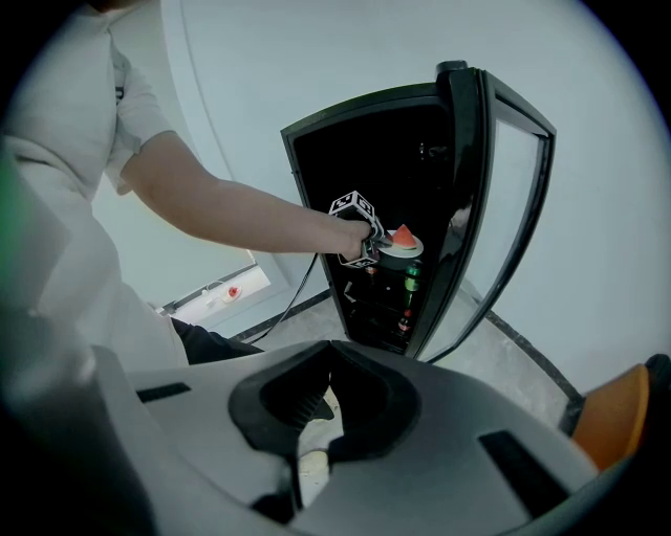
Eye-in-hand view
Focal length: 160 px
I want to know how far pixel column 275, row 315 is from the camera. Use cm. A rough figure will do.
108 centimeters
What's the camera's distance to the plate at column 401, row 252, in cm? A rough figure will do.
45 centimeters
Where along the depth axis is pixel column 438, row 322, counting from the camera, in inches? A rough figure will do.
12 inches
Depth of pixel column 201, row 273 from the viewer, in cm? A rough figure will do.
83 centimeters
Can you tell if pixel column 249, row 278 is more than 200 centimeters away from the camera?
no
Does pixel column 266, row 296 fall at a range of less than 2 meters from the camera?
yes
